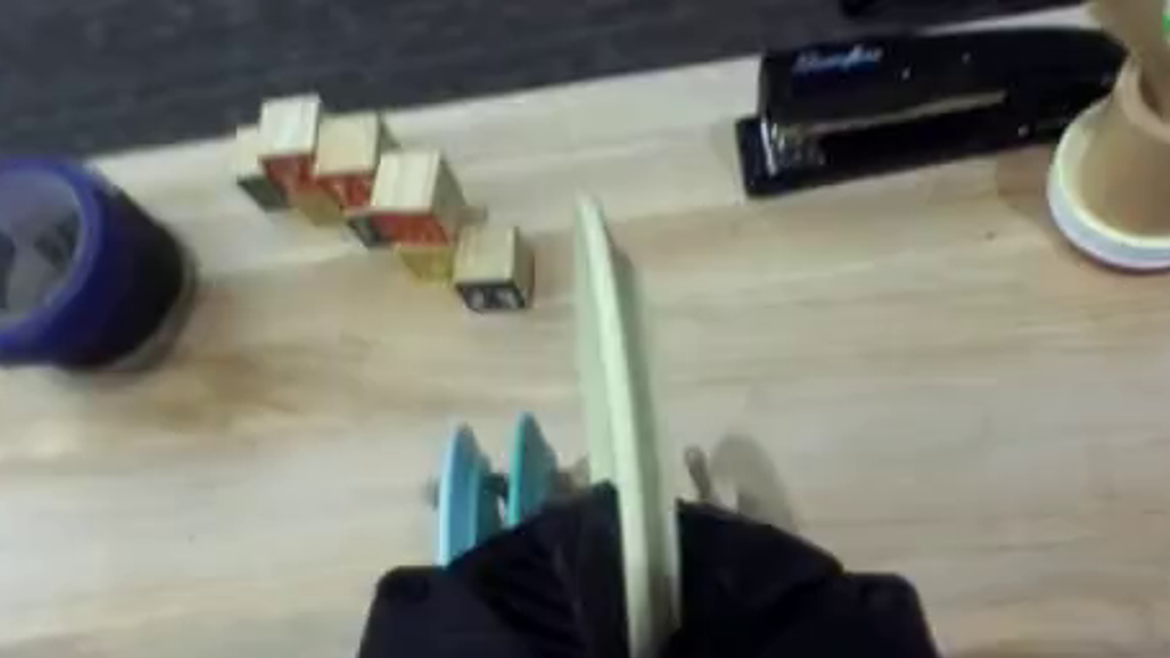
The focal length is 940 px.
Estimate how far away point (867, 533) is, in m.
0.40
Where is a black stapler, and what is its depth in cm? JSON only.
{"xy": [911, 104], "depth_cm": 42.0}
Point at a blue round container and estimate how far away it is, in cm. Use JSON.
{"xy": [42, 263], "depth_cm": 50.6}
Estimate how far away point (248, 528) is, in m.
0.45
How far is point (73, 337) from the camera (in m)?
0.43
